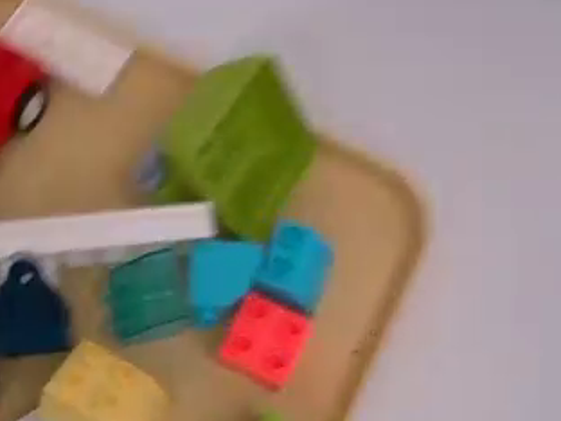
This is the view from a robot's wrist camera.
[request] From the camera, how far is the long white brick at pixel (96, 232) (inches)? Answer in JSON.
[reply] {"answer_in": 11.5}
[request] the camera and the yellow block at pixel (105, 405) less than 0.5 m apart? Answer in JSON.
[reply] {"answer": true}
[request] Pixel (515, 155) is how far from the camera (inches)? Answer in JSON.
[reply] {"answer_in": 15.2}
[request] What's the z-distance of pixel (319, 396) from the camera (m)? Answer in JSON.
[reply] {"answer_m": 0.320}
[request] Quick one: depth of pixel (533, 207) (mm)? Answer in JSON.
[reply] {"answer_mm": 377}
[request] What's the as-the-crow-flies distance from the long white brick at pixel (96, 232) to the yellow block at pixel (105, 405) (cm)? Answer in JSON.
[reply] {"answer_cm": 7.2}
